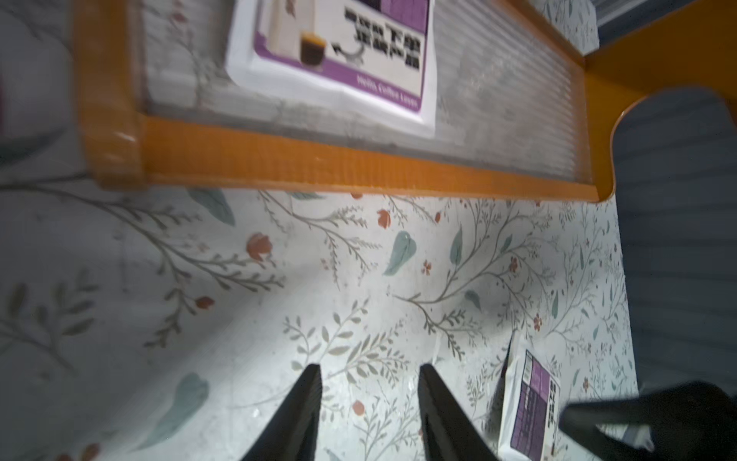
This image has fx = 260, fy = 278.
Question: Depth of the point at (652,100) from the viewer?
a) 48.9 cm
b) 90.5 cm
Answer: a

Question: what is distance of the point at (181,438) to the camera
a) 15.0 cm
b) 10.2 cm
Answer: b

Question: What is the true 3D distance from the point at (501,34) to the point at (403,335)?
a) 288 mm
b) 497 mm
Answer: a

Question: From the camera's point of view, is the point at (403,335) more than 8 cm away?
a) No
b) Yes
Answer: b

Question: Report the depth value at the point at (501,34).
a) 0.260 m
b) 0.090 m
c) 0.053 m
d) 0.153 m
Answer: a

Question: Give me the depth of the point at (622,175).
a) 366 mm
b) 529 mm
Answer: b

